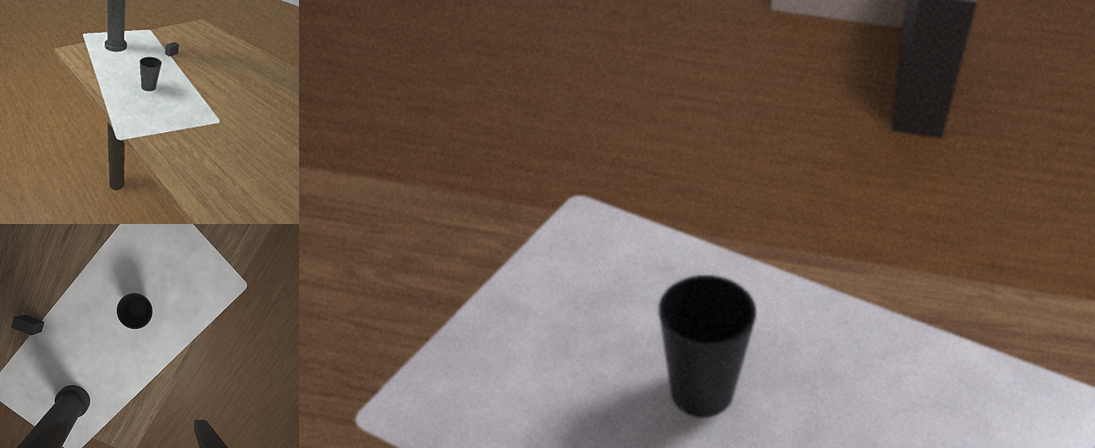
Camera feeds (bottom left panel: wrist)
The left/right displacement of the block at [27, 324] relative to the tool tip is 0.263 m to the left.
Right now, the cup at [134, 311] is 0.358 m from the gripper tips.
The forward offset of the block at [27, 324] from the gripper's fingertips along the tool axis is 0.323 m.
